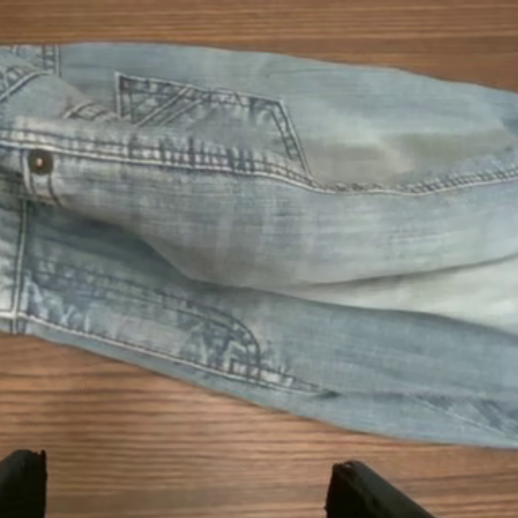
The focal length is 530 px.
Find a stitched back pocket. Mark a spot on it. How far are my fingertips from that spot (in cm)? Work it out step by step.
Where the fingertips would meet: at (186, 480), depth ≈ 9.5 cm
Stitched back pocket: at (234, 116), depth ≈ 34.0 cm
Forward = object depth - fingertip depth = 34.0 - 9.5 = 24.5 cm
Right of the fingertips ≈ 2.8 cm
Down from the fingertips ≈ -14.8 cm
Total distance = √(forward² + right² + down²) = √(24.5² + 2.8² + (-14.8)²) = 28.8 cm
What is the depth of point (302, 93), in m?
0.346
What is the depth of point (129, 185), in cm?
20.0
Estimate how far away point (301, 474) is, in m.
0.304
